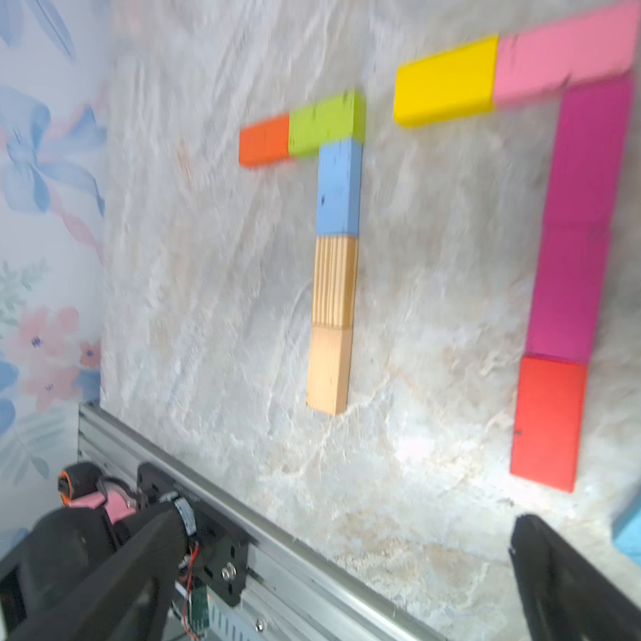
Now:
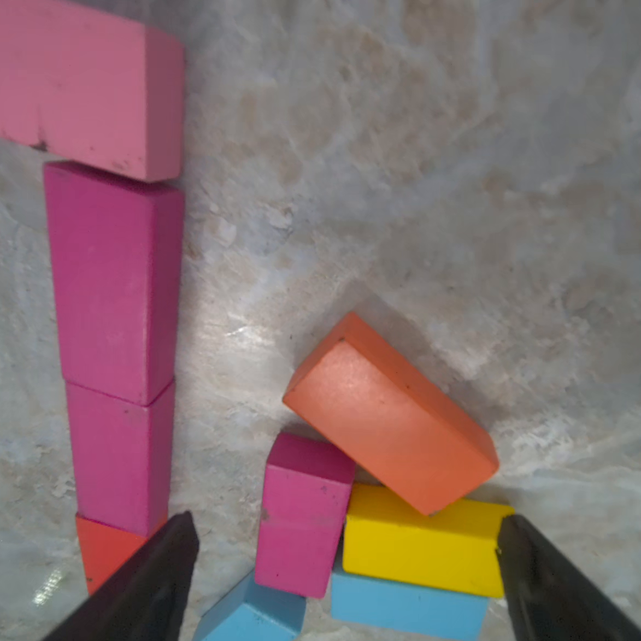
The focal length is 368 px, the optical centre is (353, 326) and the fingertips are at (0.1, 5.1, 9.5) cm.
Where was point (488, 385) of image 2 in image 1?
out of view
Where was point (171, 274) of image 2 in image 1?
[626, 137]
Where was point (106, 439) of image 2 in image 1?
[564, 269]
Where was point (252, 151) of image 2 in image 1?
out of view
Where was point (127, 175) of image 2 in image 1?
[616, 71]
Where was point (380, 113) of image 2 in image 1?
out of view
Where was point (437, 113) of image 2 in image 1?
out of view
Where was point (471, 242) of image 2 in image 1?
out of view
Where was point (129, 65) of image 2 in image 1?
[626, 18]
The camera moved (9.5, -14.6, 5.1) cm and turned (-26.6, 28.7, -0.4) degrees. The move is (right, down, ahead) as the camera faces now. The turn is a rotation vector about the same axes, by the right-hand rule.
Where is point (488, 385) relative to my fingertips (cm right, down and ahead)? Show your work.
Same point in image 1: out of view, so can't triangulate
Depth by eye ~ 11.5 cm
Right of the camera = (x - centre x) * depth / focal length = (488 - 353) * 11.5 / 368 = 4.2 cm
Down from the camera = (y - centre y) * depth / focal length = (385 - 326) * 11.5 / 368 = 1.8 cm
From the fingertips = (right, down, depth) - fingertips = (4.2, 1.8, 11.5) - (0.1, 5.1, 9.5) = (4.1, -3.3, 2.0) cm
Between the fingers? no
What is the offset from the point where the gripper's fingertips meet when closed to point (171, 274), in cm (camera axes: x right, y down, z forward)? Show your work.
Same point in image 1: (626, 137)
Lens distortion: small
Without the rotation = (626, 137) rotated by (26.6, -28.7, 0.4) degrees = (456, -70)
Parallax in y = -70 - 274 = -344 px
Pixels from centre = -70 - 326 = -396 px
Depth = (focal length * move down - pixels from centre * move ahead) / parallax = (368 * (-14.6) - (-396) * 5.1) / (-344) = (-5372.8 - (-2019.6)) / (-344) = -3353.2 / (-344) = 9.7 cm
Right of the camera = (x - centre x) * depth / focal length = (171 - 353) * 9.7 / 368 = -4.8 cm
Down from the camera = (y - centre y) * depth / focal length = (274 - 326) * 9.7 / 368 = -1.4 cm
From the fingertips = (right, down, depth) - fingertips = (-4.8, -1.4, 9.7) - (0.1, 5.1, 9.5) = (-4.9, -6.5, 0.2) cm
Between the fingers? no
